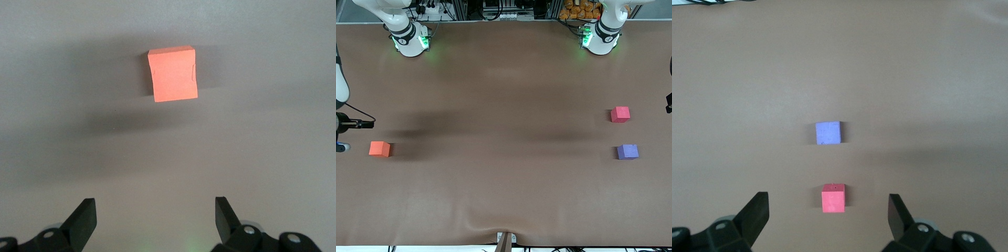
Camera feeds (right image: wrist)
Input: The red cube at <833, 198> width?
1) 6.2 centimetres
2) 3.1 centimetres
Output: 1
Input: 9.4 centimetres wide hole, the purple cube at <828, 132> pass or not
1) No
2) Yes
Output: 2
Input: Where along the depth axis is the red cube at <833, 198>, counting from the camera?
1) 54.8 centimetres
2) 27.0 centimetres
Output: 1
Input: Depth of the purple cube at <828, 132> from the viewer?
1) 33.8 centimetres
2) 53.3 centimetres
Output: 2
